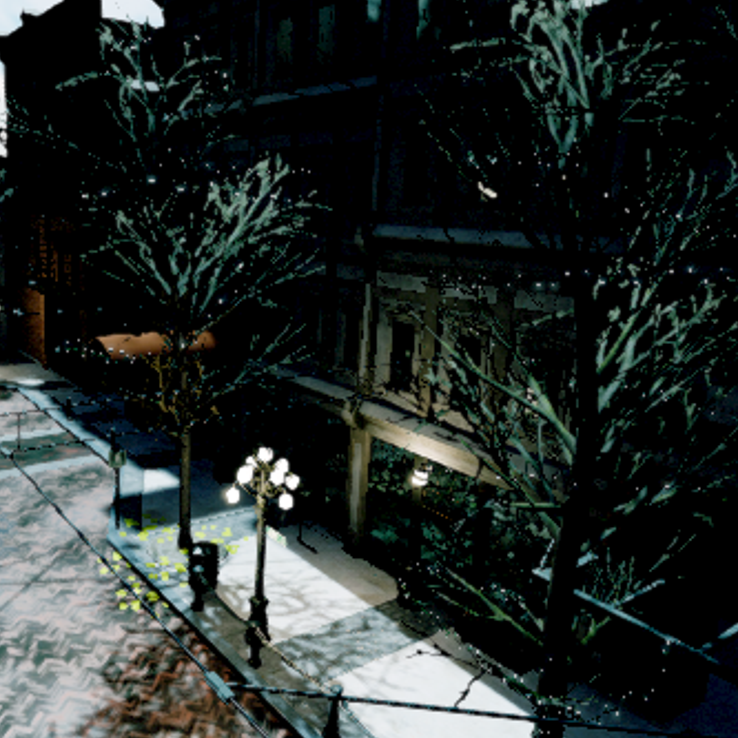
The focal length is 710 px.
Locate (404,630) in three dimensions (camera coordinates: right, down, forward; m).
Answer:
(0.53, 4.94, 13.95)

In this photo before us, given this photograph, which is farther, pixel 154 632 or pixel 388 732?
pixel 154 632

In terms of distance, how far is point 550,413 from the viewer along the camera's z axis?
8.34 meters

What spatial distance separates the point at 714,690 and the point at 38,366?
91.4 feet

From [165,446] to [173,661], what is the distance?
10.8 m

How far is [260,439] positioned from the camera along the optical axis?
19.6 m

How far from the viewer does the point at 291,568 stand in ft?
51.4

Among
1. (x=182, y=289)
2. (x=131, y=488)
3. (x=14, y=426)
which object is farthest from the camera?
(x=14, y=426)

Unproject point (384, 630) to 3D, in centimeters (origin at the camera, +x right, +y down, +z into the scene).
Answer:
(16, 493, 1385)

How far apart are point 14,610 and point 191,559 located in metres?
3.60

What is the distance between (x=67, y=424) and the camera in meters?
23.4

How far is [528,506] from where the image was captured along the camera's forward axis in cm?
766

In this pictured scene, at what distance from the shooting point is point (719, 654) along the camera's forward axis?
14.6 m

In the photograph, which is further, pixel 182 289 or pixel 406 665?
pixel 182 289

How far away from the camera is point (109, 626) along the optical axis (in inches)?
509

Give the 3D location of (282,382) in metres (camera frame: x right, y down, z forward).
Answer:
(-2.33, 0.35, 18.07)

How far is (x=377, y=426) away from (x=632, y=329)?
8043mm

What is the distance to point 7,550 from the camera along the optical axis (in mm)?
15061

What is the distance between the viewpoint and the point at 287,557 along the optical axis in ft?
52.9

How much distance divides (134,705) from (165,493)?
816cm

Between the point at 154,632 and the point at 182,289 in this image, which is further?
the point at 182,289

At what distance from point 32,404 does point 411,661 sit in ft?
62.5

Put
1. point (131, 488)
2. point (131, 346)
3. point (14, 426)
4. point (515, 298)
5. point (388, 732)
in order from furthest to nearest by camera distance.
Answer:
point (14, 426) > point (131, 488) > point (131, 346) > point (515, 298) > point (388, 732)
